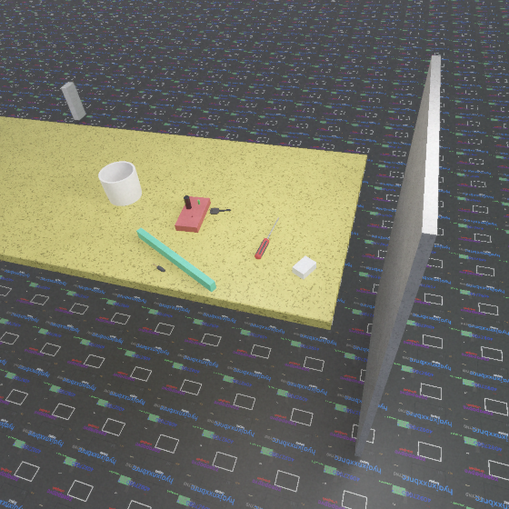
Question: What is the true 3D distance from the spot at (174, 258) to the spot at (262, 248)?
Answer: 0.20 m.

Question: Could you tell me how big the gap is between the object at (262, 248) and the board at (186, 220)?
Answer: 0.17 m.

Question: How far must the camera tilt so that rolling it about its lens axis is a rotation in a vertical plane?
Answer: 47°.

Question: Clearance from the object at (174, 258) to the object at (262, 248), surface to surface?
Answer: 0.12 m.

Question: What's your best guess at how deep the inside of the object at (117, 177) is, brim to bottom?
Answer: 0.08 m.

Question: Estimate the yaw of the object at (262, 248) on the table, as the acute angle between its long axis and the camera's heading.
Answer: 27°.

